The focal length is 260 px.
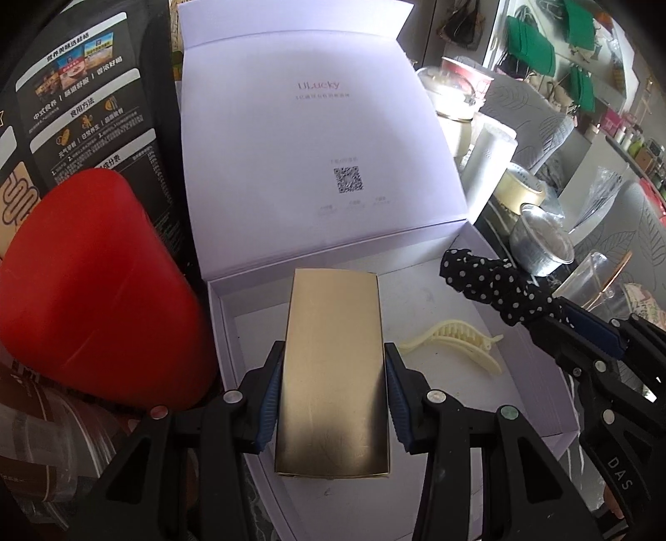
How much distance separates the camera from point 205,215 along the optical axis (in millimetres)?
147

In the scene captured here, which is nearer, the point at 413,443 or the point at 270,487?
the point at 413,443

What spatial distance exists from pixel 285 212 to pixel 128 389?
0.460 feet

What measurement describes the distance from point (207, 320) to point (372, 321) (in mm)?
112

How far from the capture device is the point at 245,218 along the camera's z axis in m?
0.155

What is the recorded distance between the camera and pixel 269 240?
16.0 centimetres

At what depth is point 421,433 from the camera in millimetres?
65

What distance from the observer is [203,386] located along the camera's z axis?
0.498 feet

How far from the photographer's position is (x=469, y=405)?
17.0 cm

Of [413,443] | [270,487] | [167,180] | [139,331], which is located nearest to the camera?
[413,443]

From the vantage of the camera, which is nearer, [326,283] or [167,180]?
[326,283]

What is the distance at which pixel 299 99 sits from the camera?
15.9 cm

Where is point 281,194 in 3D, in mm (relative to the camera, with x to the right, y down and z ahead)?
(-33, -57, 160)

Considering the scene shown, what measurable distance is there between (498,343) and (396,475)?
14.7cm

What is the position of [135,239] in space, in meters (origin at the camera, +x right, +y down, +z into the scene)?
(-0.078, -0.017, 0.079)

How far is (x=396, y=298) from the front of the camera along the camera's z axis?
0.218 meters

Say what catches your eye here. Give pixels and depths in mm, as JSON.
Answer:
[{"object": "open box", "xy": [537, 399], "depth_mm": 153}]

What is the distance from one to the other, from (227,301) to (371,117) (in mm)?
181
